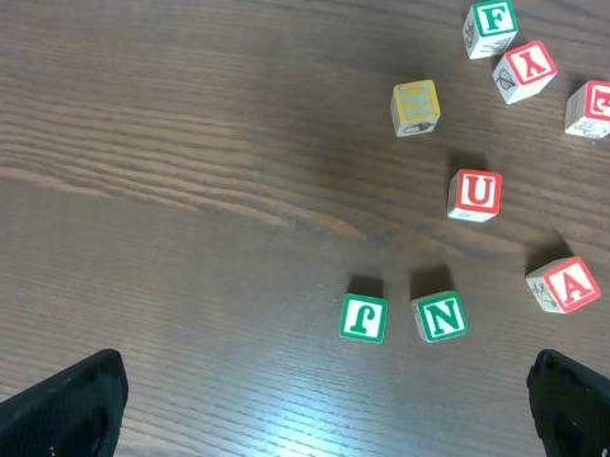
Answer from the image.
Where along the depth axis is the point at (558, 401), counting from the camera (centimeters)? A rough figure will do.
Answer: Its depth is about 8 cm.
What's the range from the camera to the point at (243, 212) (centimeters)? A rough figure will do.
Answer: Maybe 34 cm.
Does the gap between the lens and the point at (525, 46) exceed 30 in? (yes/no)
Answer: No
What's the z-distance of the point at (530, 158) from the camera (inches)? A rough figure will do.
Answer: The point at (530, 158) sits about 13 in away.
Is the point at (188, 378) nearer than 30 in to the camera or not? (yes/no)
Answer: Yes
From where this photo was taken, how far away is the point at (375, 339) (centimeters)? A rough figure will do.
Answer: It's 28 cm away.
